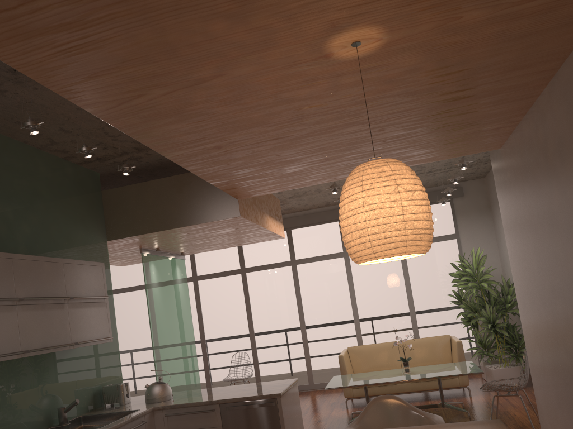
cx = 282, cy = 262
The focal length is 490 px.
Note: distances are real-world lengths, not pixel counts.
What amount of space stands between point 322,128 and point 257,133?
451 millimetres

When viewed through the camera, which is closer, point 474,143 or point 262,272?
point 474,143

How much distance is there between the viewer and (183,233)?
5.68 meters

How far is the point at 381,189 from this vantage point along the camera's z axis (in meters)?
2.07

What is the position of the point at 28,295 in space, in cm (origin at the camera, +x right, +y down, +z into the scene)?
(-187, 25, 363)

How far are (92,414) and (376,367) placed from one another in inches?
180

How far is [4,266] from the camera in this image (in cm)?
345

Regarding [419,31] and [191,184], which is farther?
[191,184]

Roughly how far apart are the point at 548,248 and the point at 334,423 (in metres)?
3.87

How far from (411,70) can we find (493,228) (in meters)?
6.79

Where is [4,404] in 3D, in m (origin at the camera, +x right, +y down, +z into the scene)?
(-2.11, 1.07, 3.74)

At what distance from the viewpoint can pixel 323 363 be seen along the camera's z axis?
925 cm

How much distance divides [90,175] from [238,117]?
3.00 metres

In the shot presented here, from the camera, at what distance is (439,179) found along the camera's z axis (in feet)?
27.6

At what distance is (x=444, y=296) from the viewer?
8.85m

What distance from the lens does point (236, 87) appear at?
8.54 feet

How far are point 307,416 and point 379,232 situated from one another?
5.64 meters

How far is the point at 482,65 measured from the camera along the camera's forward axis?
2.75 m

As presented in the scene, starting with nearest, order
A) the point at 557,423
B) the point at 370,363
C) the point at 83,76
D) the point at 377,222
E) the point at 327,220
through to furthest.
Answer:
the point at 377,222 < the point at 83,76 < the point at 557,423 < the point at 370,363 < the point at 327,220

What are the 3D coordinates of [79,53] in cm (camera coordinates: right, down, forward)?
(-86, -88, 208)

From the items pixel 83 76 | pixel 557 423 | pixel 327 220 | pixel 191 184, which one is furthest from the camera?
pixel 327 220

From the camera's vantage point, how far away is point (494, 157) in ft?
16.0

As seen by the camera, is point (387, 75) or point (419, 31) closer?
point (419, 31)
